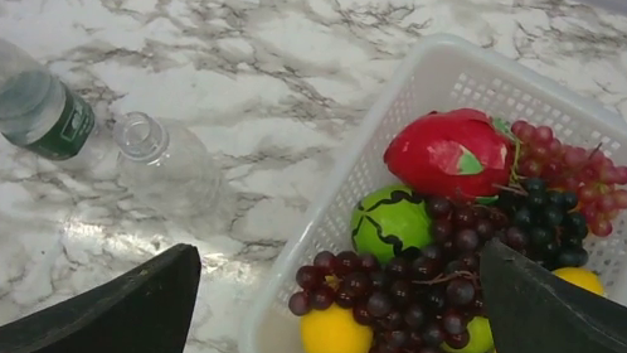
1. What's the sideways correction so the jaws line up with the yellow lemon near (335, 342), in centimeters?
Left: 1.1 centimeters.
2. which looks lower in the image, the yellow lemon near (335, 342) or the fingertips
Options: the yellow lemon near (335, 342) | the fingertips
the yellow lemon near (335, 342)
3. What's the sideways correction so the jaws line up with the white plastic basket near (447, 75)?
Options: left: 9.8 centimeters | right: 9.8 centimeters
right: 9.8 centimeters
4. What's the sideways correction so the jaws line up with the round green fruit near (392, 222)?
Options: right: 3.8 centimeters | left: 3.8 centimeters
right: 3.8 centimeters
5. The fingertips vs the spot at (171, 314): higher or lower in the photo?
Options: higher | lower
higher
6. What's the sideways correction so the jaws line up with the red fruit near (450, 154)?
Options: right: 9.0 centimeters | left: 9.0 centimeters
right: 9.0 centimeters
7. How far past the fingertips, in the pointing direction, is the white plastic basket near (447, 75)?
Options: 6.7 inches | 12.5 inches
12.5 inches
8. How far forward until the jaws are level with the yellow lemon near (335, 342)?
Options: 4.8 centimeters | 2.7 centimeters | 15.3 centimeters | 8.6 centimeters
8.6 centimeters
